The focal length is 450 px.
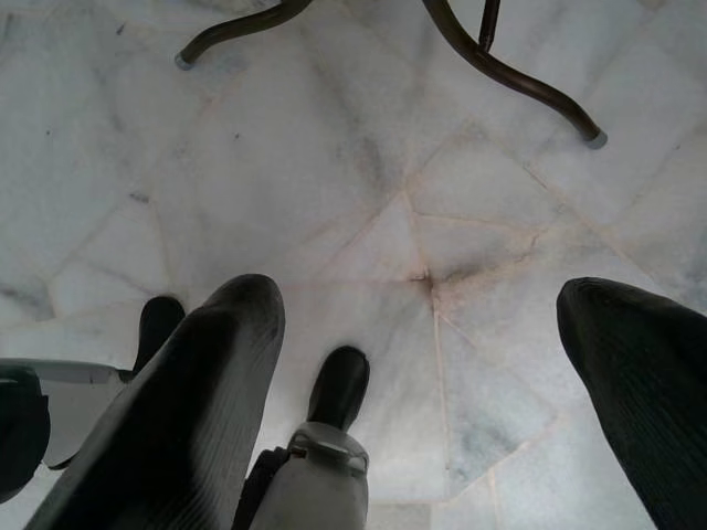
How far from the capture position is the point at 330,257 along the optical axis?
665mm

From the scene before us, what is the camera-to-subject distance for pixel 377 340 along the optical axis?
2.128 ft

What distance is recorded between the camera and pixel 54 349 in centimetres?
68.3

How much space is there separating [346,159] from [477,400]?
1.316 ft

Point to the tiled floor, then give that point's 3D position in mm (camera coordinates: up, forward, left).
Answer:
(365, 165), at (144, 672, -17)

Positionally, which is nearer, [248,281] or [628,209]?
[248,281]

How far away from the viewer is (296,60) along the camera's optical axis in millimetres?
692

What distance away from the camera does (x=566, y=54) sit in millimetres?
664

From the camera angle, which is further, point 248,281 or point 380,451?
point 380,451

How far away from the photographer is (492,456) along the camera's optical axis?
62.3 cm

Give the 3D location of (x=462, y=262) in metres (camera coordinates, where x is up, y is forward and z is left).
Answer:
(-0.002, 0.650, -0.158)

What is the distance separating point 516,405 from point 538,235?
24.5 centimetres

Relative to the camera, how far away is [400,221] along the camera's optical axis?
0.662 metres

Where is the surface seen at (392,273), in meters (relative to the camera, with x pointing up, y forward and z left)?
(-0.019, 0.656, -0.057)

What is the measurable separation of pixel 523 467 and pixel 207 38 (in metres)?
0.745

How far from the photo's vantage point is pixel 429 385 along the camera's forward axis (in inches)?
25.11
